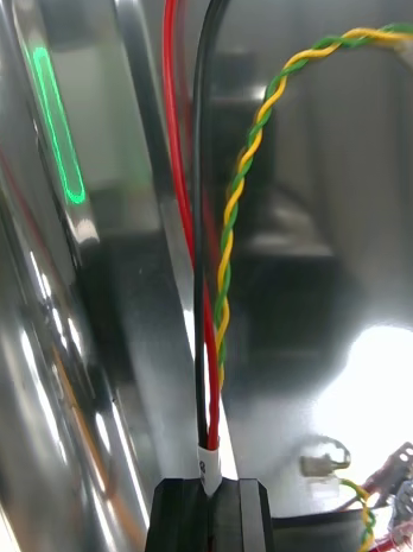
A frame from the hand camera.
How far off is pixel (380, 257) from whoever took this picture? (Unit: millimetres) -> 107 millimetres
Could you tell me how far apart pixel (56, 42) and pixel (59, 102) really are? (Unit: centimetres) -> 1.2 centimetres
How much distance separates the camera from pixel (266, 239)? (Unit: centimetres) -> 10.7 centimetres
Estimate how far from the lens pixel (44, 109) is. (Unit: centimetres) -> 10.0 centimetres
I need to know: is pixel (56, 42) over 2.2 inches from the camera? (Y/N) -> Y
